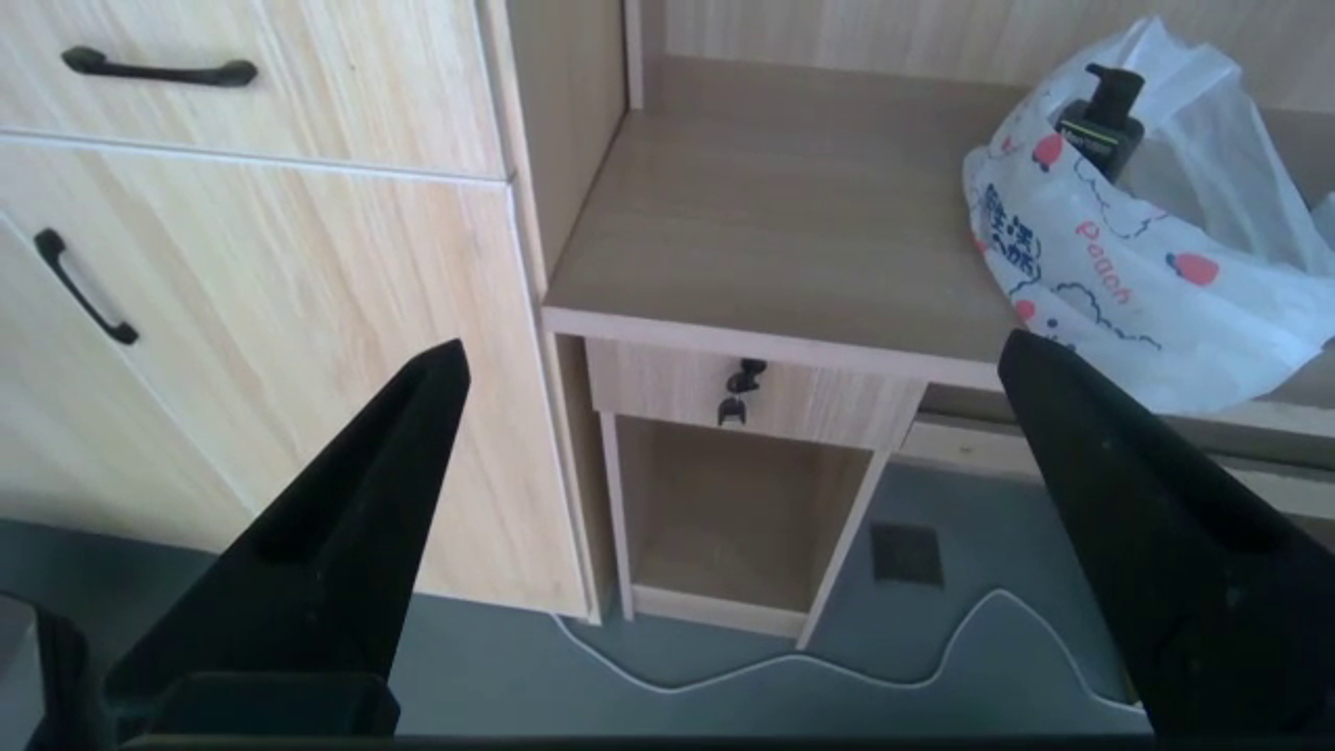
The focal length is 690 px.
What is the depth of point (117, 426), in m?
0.758
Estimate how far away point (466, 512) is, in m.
0.786
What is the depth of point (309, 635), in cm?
8.0
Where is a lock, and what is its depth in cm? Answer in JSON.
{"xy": [735, 391], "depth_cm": 55.0}
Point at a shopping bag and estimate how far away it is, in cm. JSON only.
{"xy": [1158, 220], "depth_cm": 43.4}
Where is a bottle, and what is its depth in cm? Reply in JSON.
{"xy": [1102, 122], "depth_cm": 53.5}
